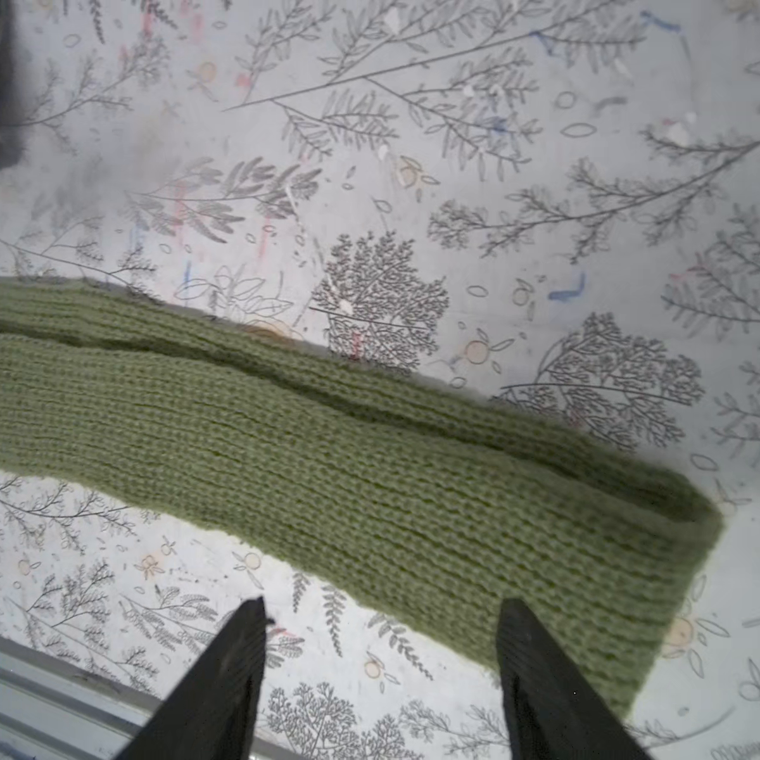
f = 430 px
Q: Does the end effector have to travel left to line up with the long olive-green knitted scarf?
[A] No [B] Yes
A: [A]
Q: depth of the long olive-green knitted scarf
[A] 6.5 inches [B] 3.1 inches
A: [A]
